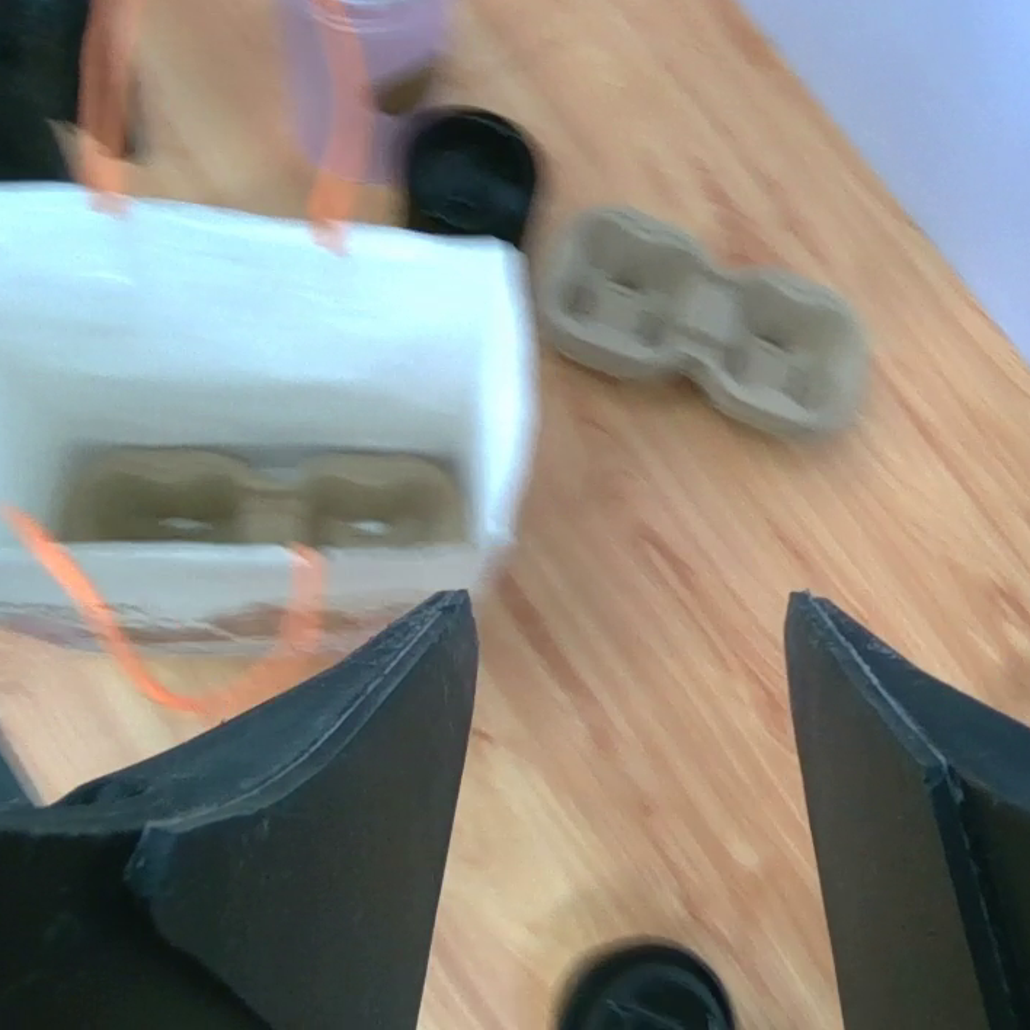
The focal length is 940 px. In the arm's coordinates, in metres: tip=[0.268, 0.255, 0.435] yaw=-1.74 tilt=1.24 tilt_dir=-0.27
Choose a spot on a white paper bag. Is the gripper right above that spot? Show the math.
White paper bag: pixel (42, 329)
Going straight down, the gripper lands at: (446, 780)
Offset right in the image ≈ -0.191 m
Offset up in the image ≈ 0.170 m
Image right, in the arm's axes = (cos(yaw), sin(yaw)) = (cos(-1.74), sin(-1.74)) = (-0.168, -0.986)
Image up, in the arm's axes = (-sin(yaw), cos(yaw)) = (0.986, -0.168)
Move = offset right * image right + offset up * image up = -0.191 * (-0.168, -0.986) + 0.170 * (0.986, -0.168) = (0.200, 0.160) m
Target = tip + move = (0.268, 0.255) + (0.200, 0.160) = (0.468, 0.415) m
Length of the move = sqrt(0.200^2 + 0.160^2) = 0.256 m
Lined up (within 0.02 m)? 0.256 >= 0.02, so no
